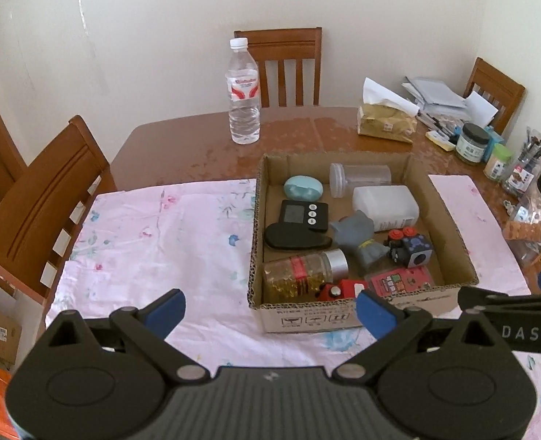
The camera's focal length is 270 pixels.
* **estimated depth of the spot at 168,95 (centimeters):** 120.5
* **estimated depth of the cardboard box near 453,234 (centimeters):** 28.5
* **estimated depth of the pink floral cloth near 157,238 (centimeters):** 39.1
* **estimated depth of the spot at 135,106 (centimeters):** 122.1
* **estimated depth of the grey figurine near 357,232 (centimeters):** 31.3
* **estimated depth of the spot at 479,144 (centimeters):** 44.8
